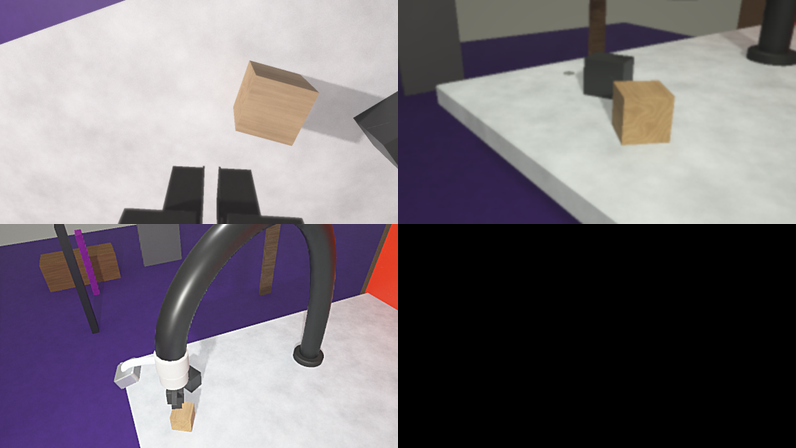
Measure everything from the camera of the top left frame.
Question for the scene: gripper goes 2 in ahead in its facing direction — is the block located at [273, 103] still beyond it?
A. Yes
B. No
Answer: A
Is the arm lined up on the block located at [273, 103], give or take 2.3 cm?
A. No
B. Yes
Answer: A
